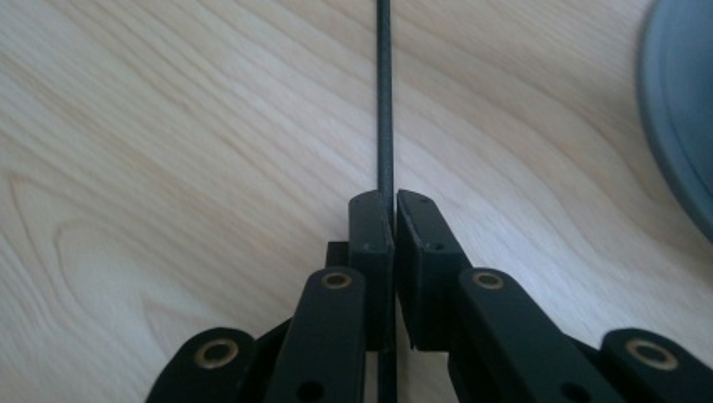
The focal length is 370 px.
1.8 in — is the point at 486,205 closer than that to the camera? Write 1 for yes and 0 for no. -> 0
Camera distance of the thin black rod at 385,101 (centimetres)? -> 12.4 cm or so.
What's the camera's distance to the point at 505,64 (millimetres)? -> Around 126 mm.
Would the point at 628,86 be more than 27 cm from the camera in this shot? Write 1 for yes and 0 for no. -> 0
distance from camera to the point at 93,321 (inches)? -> Its depth is about 4.4 in.
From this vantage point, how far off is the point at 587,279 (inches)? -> That's 4.2 in.
